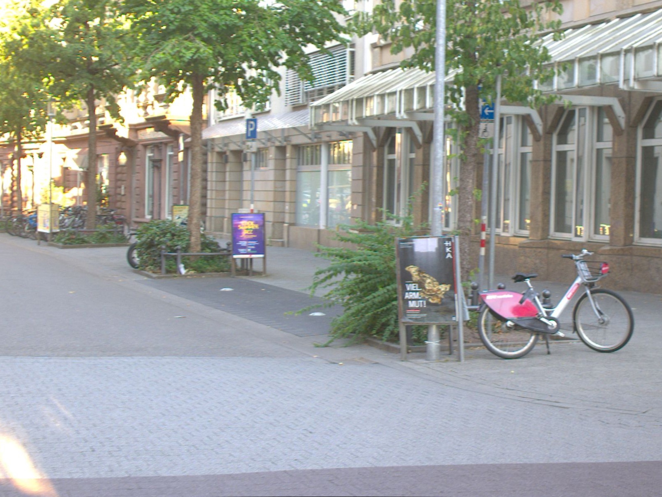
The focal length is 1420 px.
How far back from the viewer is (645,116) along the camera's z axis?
72.8 feet

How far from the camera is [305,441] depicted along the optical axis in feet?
30.4

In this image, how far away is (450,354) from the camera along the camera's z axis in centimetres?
1461

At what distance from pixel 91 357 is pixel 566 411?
5007mm

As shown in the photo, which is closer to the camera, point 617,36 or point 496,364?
point 496,364

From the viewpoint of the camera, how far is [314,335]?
17196 mm

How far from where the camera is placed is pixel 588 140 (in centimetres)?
2399

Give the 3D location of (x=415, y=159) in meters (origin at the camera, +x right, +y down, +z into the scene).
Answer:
(1.90, -1.99, 31.96)

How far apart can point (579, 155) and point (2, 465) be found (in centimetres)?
1850

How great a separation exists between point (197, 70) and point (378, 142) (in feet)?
21.3

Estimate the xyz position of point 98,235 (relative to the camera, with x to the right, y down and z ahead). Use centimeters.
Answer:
(-689, -38, 4195)

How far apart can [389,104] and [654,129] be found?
7.71 m

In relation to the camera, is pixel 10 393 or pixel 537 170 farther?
pixel 537 170

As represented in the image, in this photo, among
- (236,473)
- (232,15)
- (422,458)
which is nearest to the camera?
(236,473)

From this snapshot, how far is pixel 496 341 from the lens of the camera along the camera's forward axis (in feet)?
47.0

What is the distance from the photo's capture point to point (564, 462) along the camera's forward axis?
28.6 feet

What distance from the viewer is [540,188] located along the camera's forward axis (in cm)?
2601

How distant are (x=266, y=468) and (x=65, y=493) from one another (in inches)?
51.2

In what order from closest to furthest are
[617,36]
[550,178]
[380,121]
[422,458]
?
1. [422,458]
2. [617,36]
3. [550,178]
4. [380,121]

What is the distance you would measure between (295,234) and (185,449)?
33364mm

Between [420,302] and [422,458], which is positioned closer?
[422,458]

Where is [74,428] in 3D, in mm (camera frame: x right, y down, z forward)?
(-1728, 1199, 9531)

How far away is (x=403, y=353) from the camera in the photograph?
50.0 feet
